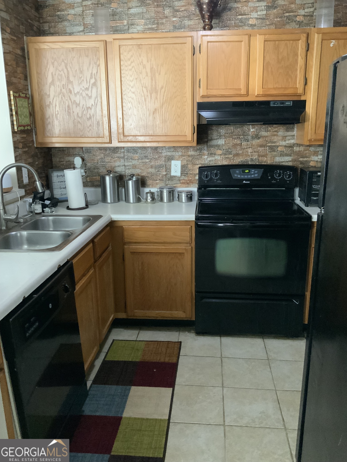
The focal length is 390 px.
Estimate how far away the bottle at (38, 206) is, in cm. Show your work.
Edge pixels: (36, 199), (38, 214)
True span ≈ 10.2 cm
Span in the image = √((38 − 36)² + (214 − 199)²) = 15 px
Distance = focal length × true span ÷ span in the image = 390 × 10.2 ÷ 15 = 265.2 cm
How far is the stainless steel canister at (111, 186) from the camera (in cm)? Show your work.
Edge pixels: (109, 170), (110, 203)
True span ≈ 27.3 cm
Span in the image = √((110 − 109)² + (203 − 170)²) = 33 px
Distance = focal length × true span ÷ span in the image = 390 × 27.3 ÷ 33 = 322.6 cm
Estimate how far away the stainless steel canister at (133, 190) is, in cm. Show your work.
Edge pixels: (132, 173), (132, 203)
True span ≈ 23.6 cm
Span in the image = 203 − 173 = 30 px
Distance = focal length × true span ÷ span in the image = 390 × 23.6 ÷ 30 = 306.8 cm
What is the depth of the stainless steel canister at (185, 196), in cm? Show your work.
Edge pixels: (177, 195), (192, 195)
True span ≈ 12.5 cm
Span in the image = 192 − 177 = 15 px
Distance = focal length × true span ÷ span in the image = 390 × 12.5 ÷ 15 = 325.0 cm
